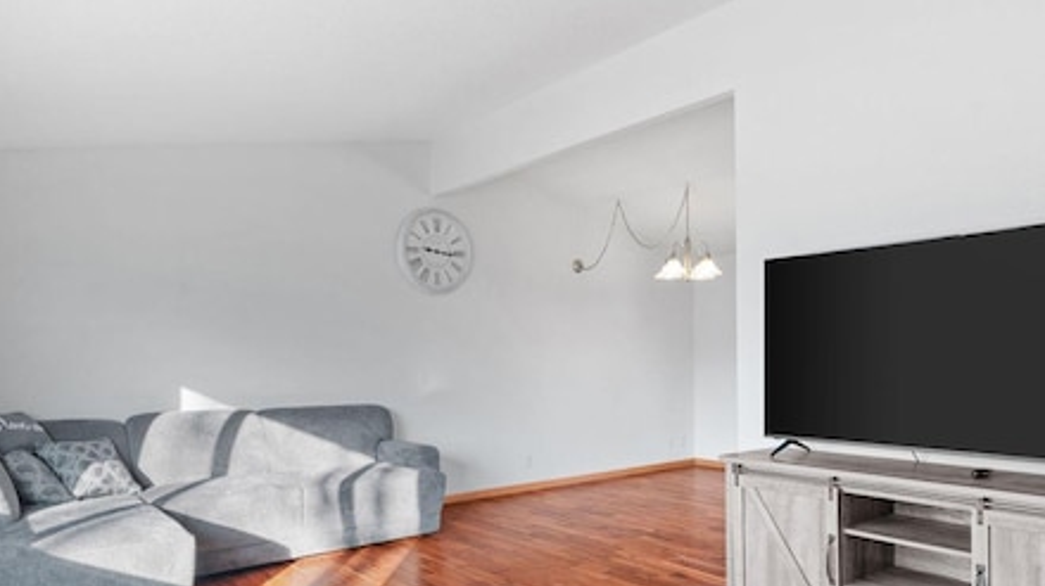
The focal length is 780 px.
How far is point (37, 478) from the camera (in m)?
3.953
